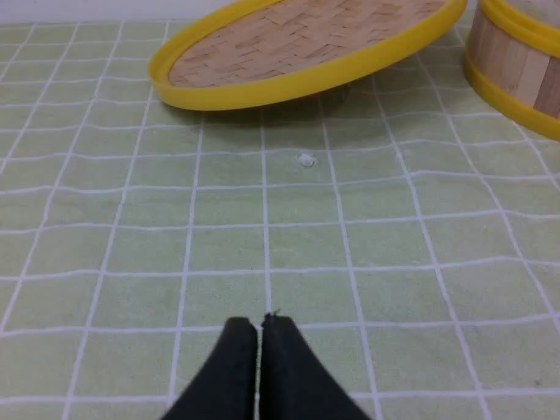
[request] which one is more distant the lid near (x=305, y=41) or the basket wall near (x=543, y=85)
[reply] The lid
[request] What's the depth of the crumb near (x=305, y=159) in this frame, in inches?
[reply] 15.6 in
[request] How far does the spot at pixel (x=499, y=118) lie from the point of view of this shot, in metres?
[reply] 0.435 m
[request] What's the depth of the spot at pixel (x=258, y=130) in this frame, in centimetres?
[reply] 42.8 cm
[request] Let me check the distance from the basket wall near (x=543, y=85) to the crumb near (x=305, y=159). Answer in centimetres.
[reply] 17.4 cm
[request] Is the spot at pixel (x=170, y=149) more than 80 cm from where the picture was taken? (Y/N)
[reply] N
